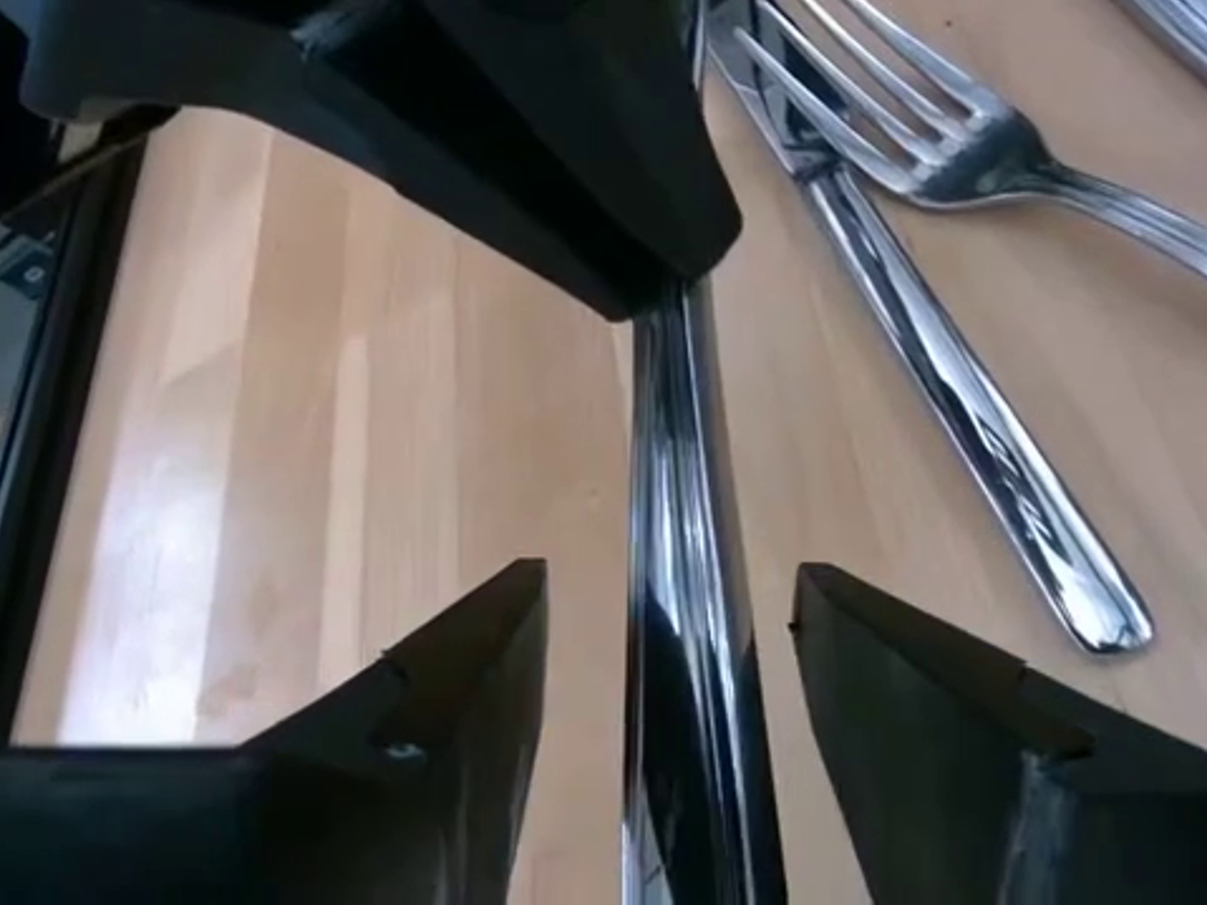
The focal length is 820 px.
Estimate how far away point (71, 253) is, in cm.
35.8
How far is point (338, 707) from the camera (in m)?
0.07
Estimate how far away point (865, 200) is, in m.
0.17
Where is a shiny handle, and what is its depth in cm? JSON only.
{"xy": [1082, 581], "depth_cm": 12.3}
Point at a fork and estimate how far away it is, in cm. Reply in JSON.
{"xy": [976, 162], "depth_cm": 15.9}
